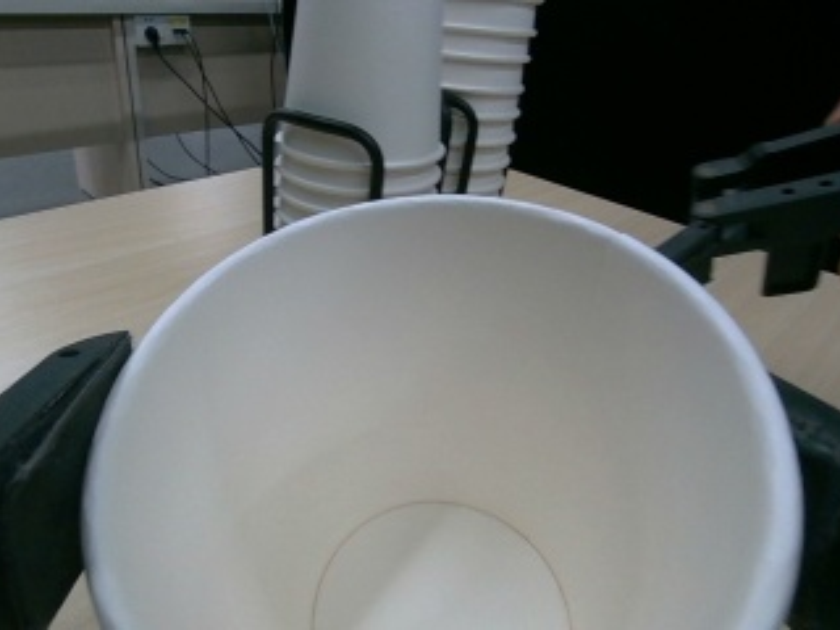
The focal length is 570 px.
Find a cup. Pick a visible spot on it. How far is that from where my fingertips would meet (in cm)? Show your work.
Where the fingertips would meet: pixel (386, 353), depth ~ 11.4 cm
Cup: pixel (447, 421), depth ~ 10.8 cm
Forward = object depth - fingertip depth = 10.8 - 11.4 = -0.6 cm
Right of the fingertips ~ 1.1 cm
Down from the fingertips ~ 1.3 cm
Distance = sqrt(forward**2 + right**2 + down**2) = sqrt((-0.6)**2 + 1.1**2 + 1.3**2) = 1.8 cm
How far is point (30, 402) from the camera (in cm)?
6.7
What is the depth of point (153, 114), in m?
1.74
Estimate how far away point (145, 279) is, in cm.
38.5
